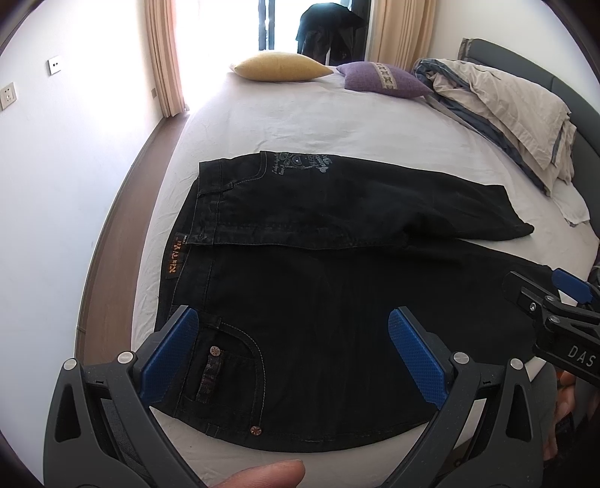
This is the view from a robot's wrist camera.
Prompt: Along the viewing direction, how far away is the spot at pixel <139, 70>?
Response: about 1.176 meters

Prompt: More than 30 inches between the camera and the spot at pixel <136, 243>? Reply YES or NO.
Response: YES

